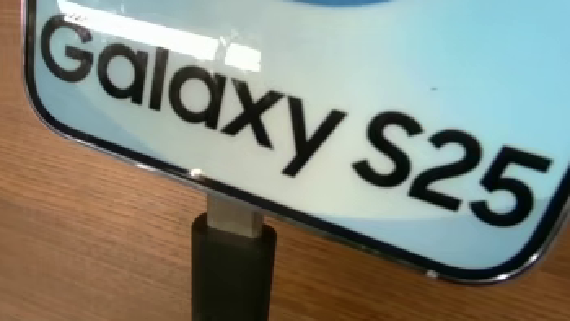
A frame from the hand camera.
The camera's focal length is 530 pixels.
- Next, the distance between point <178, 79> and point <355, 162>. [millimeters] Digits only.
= 24
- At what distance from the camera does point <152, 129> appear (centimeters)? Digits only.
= 7
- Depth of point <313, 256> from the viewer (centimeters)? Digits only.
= 28
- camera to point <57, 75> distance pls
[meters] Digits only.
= 0.07
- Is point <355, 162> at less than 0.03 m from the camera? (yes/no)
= no
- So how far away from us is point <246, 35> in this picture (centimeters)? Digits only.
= 6
